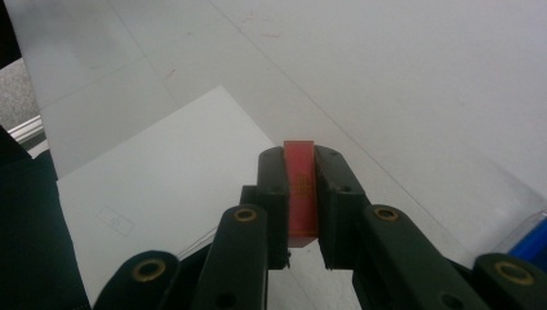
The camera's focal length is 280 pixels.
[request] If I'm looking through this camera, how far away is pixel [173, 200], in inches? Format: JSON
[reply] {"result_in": 7.7}
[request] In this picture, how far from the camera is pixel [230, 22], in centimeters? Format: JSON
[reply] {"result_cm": 28.8}
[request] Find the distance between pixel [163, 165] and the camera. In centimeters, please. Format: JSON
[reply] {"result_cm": 21.1}
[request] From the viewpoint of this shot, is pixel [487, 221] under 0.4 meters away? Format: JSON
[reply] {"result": true}
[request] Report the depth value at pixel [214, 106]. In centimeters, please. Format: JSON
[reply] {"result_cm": 23.5}
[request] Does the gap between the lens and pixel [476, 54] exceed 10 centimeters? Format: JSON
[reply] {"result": true}
